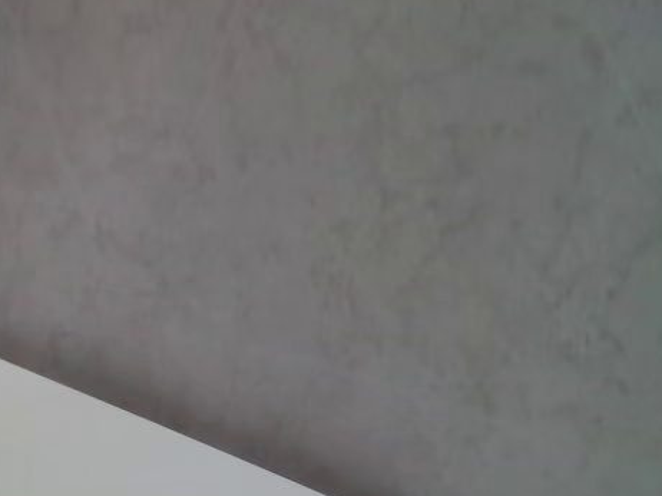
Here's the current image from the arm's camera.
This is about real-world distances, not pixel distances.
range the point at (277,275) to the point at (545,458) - 209mm
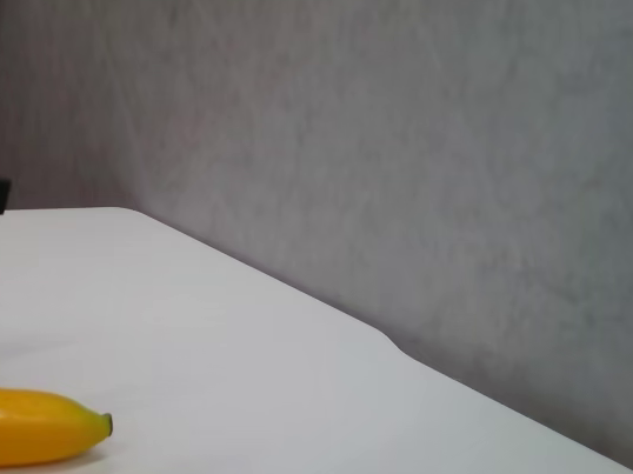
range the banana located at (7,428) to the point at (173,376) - 160mm
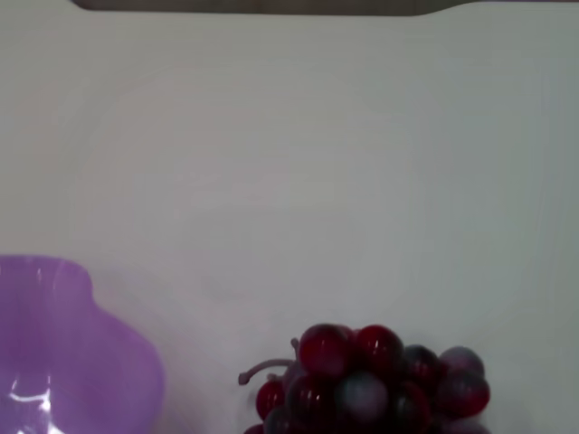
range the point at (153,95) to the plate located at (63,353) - 248mm
